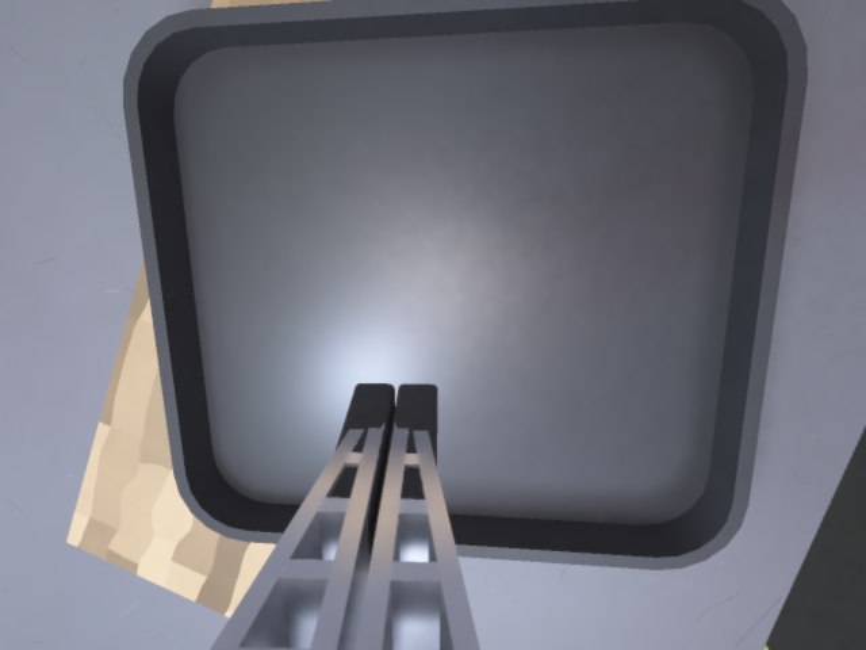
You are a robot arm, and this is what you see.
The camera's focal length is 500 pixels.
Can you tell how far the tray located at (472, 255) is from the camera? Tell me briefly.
About 245 millimeters from the camera.
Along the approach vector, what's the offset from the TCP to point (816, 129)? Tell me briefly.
138 millimeters forward.
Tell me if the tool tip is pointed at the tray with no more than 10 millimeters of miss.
No.
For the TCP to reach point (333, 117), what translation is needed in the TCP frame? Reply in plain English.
42 millimeters to the left, 62 millimeters up and 156 millimeters forward in the gripper frame.
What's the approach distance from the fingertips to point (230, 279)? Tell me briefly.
147 millimeters in the pointing direction.
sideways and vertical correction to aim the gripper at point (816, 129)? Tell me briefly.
Just 177 millimeters to the right and 57 millimeters up.
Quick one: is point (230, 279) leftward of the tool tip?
Yes.
